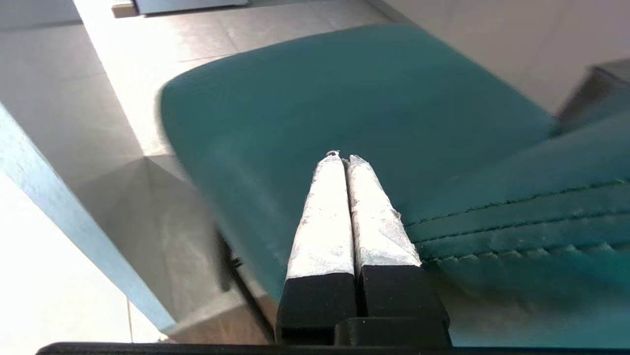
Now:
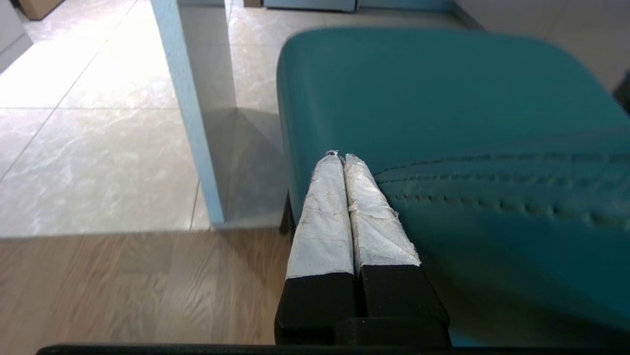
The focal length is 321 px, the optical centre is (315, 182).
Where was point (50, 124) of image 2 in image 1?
out of view
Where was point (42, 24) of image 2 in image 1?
out of view
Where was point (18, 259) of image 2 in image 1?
out of view
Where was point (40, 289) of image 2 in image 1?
out of view
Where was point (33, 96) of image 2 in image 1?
out of view
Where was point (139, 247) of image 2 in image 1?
out of view
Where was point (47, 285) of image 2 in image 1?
out of view
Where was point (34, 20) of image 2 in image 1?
out of view
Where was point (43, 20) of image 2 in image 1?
out of view
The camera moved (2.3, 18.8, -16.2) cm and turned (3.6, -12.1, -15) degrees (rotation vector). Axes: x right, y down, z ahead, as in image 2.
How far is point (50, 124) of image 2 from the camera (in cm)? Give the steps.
In image 1: out of view, so can't triangulate
Depth: about 119.4 cm
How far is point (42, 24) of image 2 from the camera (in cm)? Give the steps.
In image 1: out of view, so can't triangulate
Depth: about 170.9 cm
